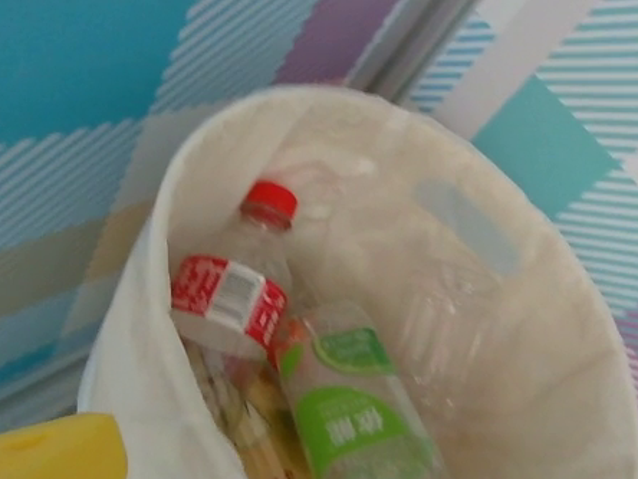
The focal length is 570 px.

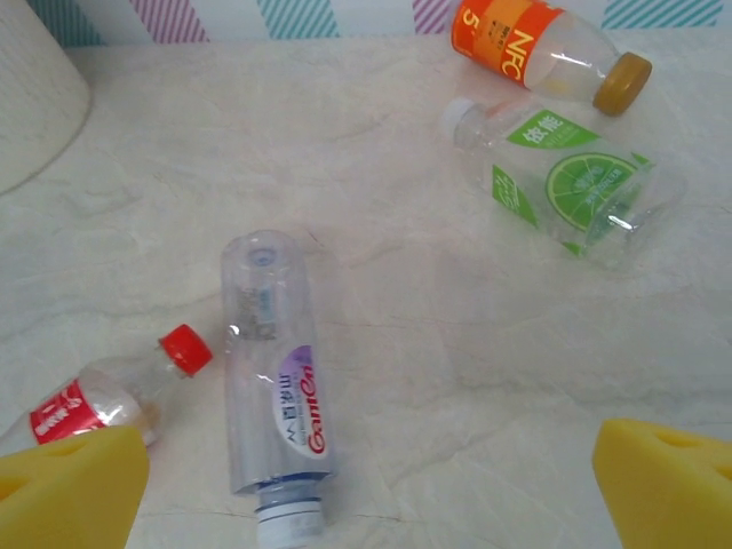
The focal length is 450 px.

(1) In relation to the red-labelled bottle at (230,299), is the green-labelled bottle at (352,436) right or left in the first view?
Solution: Right.
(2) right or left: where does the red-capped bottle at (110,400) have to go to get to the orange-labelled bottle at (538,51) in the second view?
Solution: Right.
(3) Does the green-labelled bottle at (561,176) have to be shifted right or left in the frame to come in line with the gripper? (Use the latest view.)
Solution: Left.
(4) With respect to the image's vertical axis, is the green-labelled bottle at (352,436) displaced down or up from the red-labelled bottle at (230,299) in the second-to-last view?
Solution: Down.
